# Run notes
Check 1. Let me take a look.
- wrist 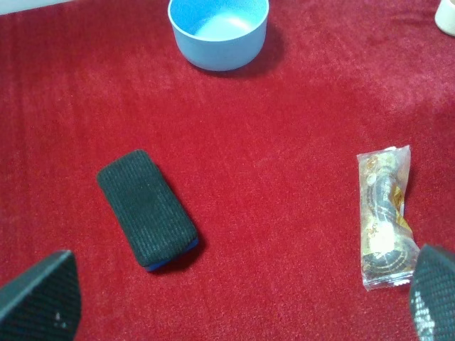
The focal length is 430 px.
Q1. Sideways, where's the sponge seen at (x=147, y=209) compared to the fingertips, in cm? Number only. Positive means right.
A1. -7.6

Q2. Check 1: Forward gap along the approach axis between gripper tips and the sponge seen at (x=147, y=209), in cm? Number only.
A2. 23.6

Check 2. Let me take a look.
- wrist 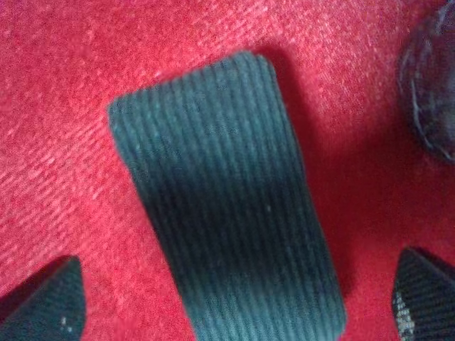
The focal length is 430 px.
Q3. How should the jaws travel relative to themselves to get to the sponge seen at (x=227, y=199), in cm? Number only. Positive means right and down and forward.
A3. (-0.4, -1.5, 2.0)

